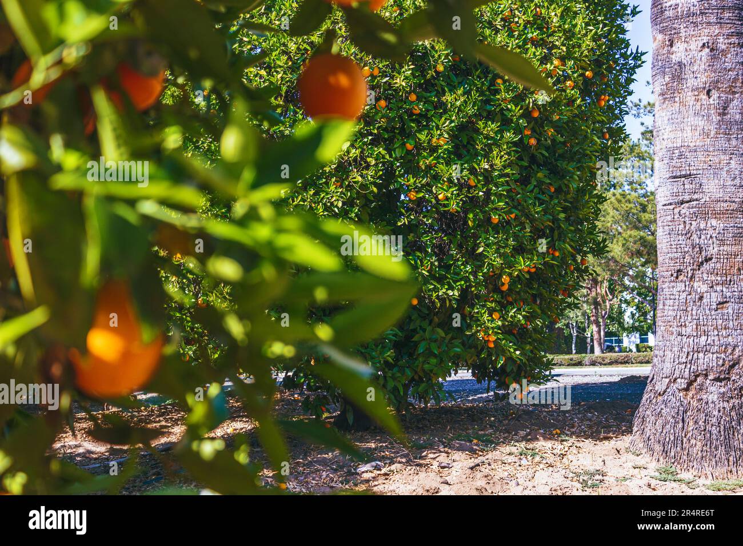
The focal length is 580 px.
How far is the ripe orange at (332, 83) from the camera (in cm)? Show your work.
Endpoints: (297, 86), (366, 86)
Physical size ≈ 8.0 cm
Apparent size = 366 − 297 = 69 px
Distance = focal length × physical size ÷ apparent size = 580 × 8.0 ÷ 69 = 67.2 cm
